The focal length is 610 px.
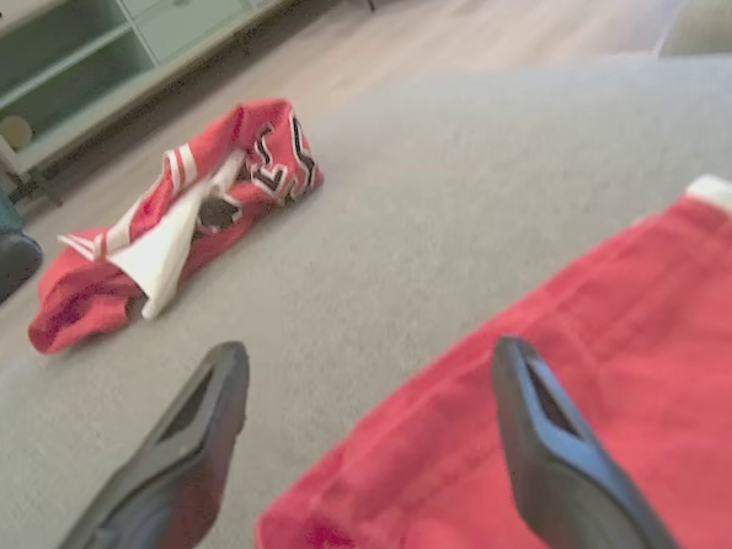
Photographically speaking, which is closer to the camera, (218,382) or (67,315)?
(218,382)

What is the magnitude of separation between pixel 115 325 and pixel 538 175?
0.262 meters

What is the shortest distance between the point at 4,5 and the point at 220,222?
7.505 ft

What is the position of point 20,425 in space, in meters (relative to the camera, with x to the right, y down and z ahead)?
(-0.205, 0.089, 0.350)

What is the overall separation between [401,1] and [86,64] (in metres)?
1.092

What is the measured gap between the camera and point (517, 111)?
0.381 metres

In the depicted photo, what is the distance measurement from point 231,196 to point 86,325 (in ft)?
0.389

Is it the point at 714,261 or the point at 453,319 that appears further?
the point at 453,319

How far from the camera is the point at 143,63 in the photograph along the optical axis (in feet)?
6.852

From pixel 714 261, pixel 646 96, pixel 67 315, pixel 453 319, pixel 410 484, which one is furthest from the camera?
pixel 67 315

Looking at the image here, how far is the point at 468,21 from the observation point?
176.2cm

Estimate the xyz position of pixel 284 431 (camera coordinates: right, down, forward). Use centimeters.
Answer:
(-3.3, 6.4, 24.2)

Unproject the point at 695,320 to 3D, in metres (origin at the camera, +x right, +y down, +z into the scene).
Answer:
(0.076, 0.011, 0.139)

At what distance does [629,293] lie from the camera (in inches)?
5.70

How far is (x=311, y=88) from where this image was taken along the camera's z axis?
1858 millimetres

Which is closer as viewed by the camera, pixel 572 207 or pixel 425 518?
pixel 425 518

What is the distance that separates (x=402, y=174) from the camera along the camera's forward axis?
1.215 feet

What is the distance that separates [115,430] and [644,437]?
0.840 feet

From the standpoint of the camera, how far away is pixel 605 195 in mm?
271

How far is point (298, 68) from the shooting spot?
206.1cm

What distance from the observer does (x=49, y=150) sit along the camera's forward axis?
6.251 feet

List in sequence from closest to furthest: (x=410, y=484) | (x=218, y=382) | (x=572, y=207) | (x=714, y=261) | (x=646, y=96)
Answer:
(x=218, y=382) → (x=410, y=484) → (x=714, y=261) → (x=572, y=207) → (x=646, y=96)

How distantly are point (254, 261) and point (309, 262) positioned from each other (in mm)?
46
